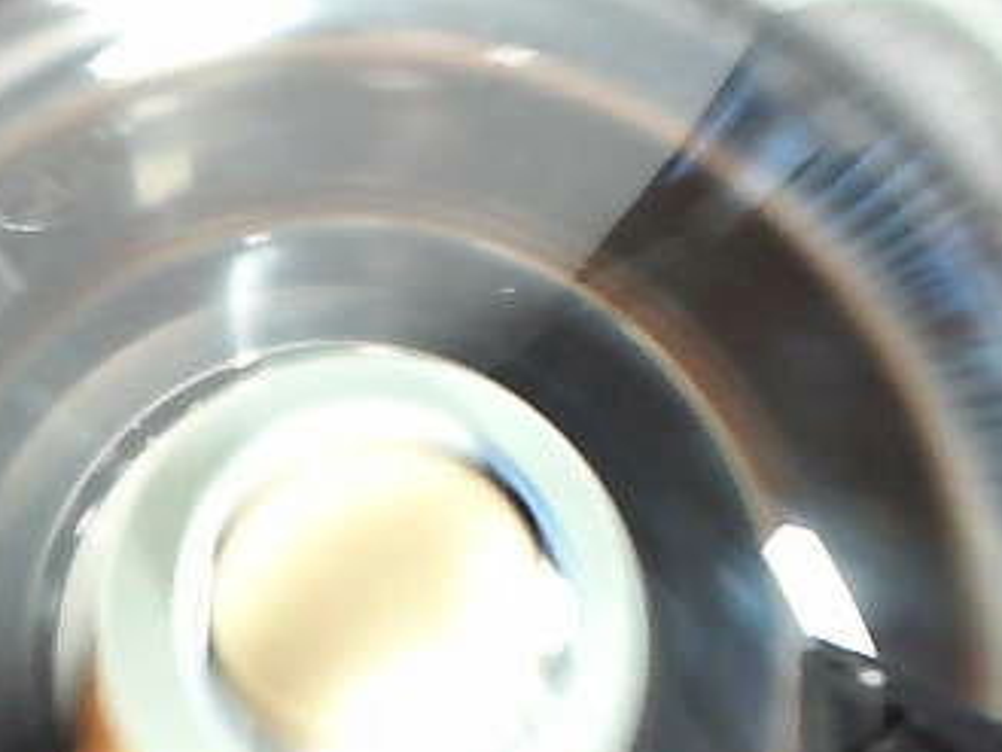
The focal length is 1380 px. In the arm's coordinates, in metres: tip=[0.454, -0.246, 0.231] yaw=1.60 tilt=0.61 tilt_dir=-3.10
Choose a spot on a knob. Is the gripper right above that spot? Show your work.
Knob: pixel (370, 622)
Where the gripper would land: (344, 700)
Offset right in the picture ~ 0.002 m
Offset up in the picture ~ 0.008 m
Picture right, in the arm's axes = (cos(yaw), sin(yaw)) = (cos(1.60), sin(1.60)) = (-0.029, 1.000)
Picture up, in the arm's axes = (-sin(yaw), cos(yaw)) = (-1.000, -0.029)
Move = offset right * picture right + offset up * picture up = 0.002 * (-0.029, 1.000) + 0.008 * (-1.000, -0.029) = (-0.008, 0.002) m
Goal = tip + move = (0.454, -0.246) + (-0.008, 0.002) = (0.446, -0.244) m
Length of the move = sqrt((-0.008)**2 + 0.002**2) = 0.008 m
Lined up (within 0.02 m)? 0.008 < 0.02, so yes
